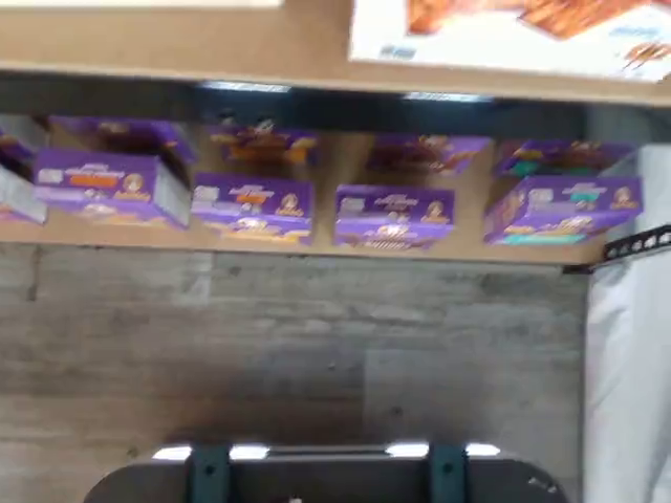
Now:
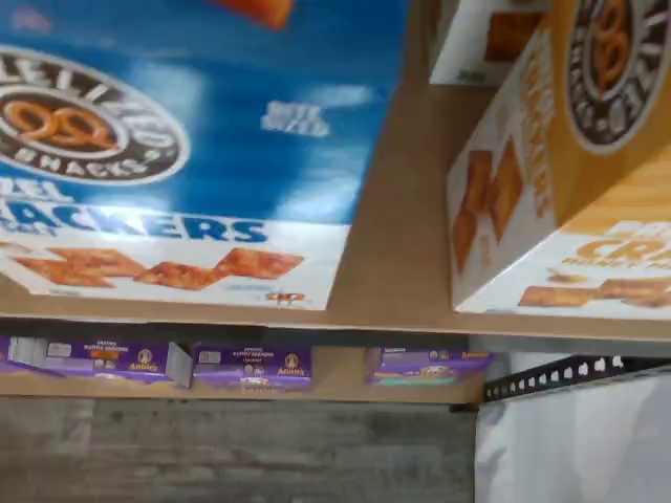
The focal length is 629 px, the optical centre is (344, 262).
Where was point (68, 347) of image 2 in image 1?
[216, 190]
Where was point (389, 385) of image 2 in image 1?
[511, 243]
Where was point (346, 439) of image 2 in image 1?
[457, 298]
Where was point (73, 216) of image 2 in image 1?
out of view
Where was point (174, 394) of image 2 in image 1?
[295, 249]
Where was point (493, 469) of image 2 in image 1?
[609, 328]
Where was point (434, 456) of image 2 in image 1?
[544, 316]
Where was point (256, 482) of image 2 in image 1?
[370, 336]
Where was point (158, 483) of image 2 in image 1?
[277, 334]
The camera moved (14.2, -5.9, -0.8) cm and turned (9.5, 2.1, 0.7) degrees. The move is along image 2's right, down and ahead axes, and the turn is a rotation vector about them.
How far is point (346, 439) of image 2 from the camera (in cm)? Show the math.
Match in image 1: (457, 298)
Lens distortion: small
With the camera's turn undone = (457, 298) rotated by (-9.5, -2.1, -0.7) degrees = (437, 403)
Parallax in x = 437 - 346 = 91 px
Pixels from centre = 437 - 344 = 93 px
Depth = (focal length * move right - pixels from centre * move ahead) / parallax = (629 * 14.2 - 93 * (-0.8)) / 91 = (8931.8 - (-74.4)) / 91 = 9006.2 / 91 = 99.0 cm
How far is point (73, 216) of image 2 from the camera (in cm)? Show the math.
Match in image 1: out of view, so can't triangulate
Depth by eye: about 19.3 cm
